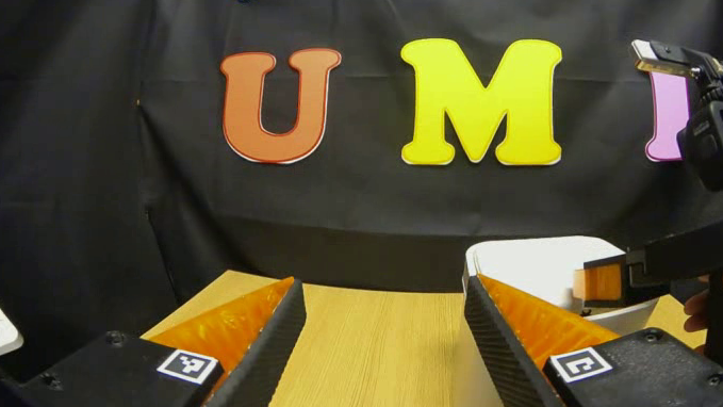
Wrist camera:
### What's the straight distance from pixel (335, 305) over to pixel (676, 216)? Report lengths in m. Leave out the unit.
0.802

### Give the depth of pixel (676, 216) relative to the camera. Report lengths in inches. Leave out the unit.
21.5

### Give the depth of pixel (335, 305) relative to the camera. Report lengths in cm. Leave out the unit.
67.2

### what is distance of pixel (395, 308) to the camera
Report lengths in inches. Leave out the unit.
26.1

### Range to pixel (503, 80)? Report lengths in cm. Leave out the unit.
59.3

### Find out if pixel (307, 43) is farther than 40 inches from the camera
no

